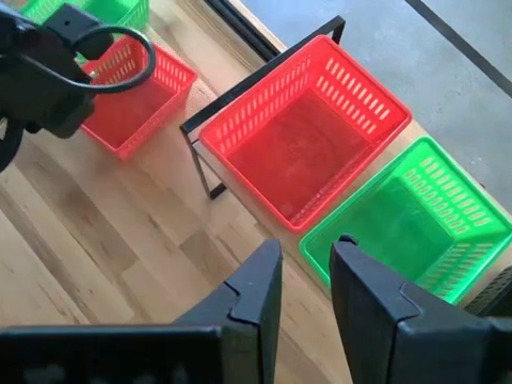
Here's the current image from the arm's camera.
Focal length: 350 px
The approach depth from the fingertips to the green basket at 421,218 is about 0.214 meters.
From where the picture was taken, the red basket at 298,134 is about 0.350 meters away.
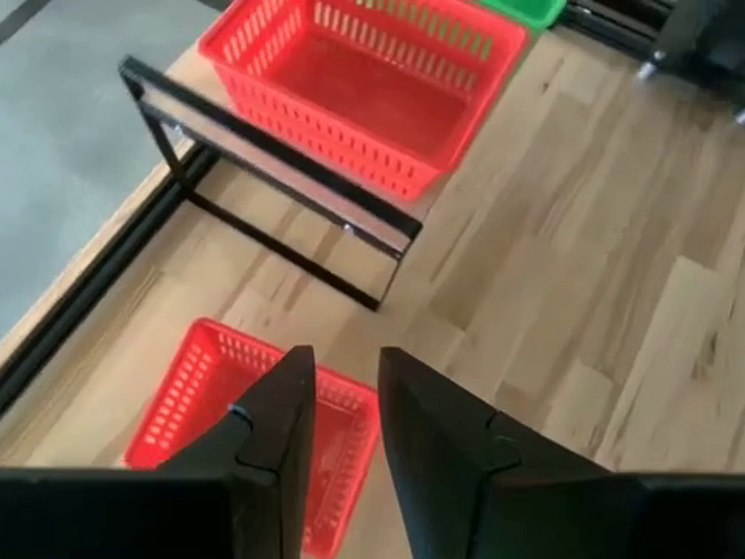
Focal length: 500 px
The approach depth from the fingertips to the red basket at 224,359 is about 0.266 meters.
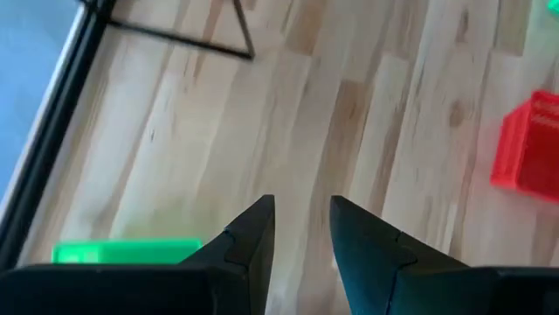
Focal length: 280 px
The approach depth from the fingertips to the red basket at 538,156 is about 0.227 meters.
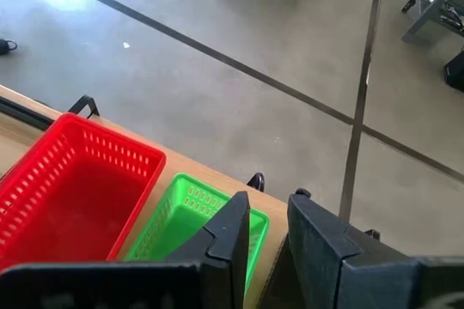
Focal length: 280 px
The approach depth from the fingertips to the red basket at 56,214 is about 0.160 meters.
